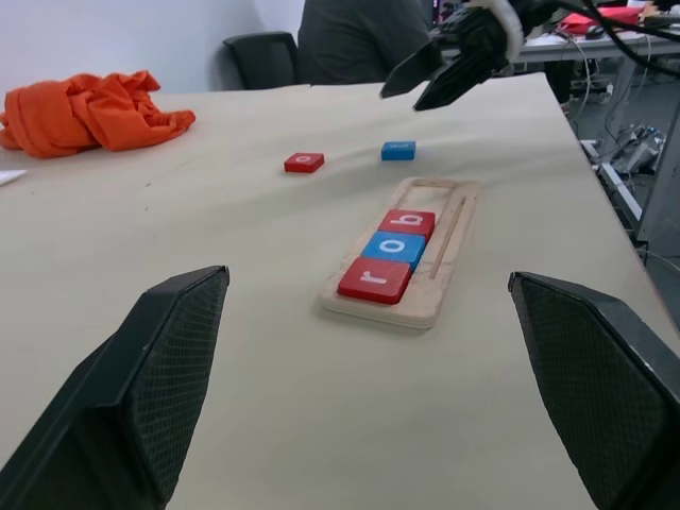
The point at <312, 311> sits 20.1 centimetres from the camera.
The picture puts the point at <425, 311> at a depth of 18.4 centimetres.
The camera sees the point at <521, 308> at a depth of 9.9 centimetres.
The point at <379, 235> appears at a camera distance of 23.9 centimetres.
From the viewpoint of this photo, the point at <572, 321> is 7.6 centimetres away.
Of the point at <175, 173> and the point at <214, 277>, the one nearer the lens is the point at <214, 277>.
